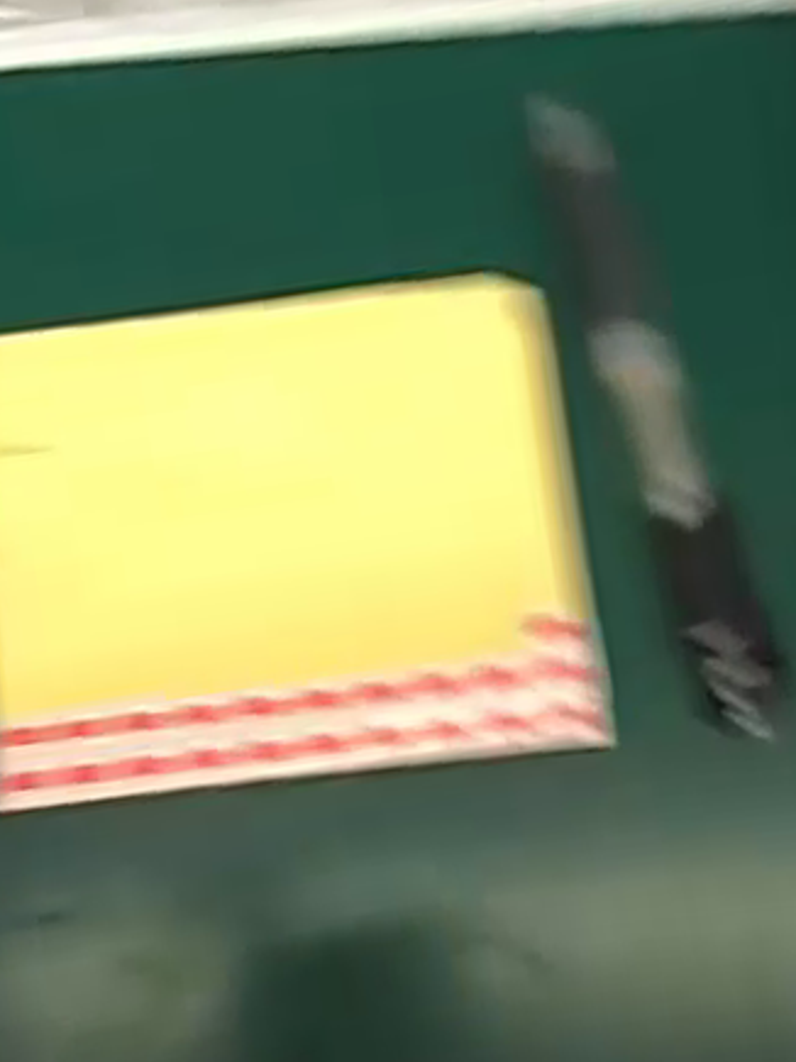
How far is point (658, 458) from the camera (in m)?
0.34
